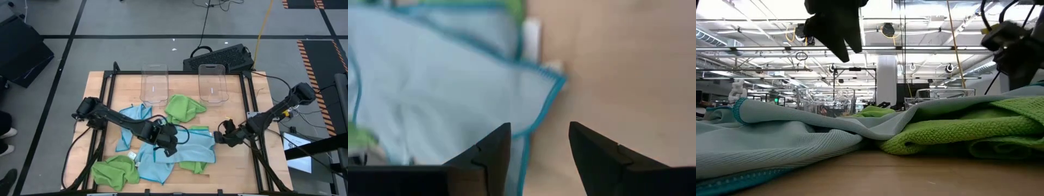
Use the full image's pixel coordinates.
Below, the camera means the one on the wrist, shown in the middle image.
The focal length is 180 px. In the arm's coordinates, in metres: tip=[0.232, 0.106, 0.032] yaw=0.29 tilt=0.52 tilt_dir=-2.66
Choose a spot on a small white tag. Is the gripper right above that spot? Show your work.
Small white tag: at (532, 33)
Going straight down, the gripper lands at: (562, 100)
Offset right in the picture ≈ -0.030 m
Offset up in the picture ≈ 0.051 m
Picture right, in the arm's axes = (cos(yaw), sin(yaw)) = (cos(0.29), sin(0.29)) = (0.958, 0.286)
Picture up, in the arm's axes = (-sin(yaw), cos(yaw)) = (-0.286, 0.958)
Move = offset right × picture right + offset up × picture up = -0.030 × (0.958, 0.286) + 0.051 × (-0.286, 0.958) = (-0.043, 0.040) m
Target = tip + move = (0.232, 0.106) + (-0.043, 0.040) = (0.189, 0.146) m
Distance to move = √((-0.043)² + 0.040²) = 0.059 m
Lined up (within 0.02 m)? 0.059 ≥ 0.02, so no
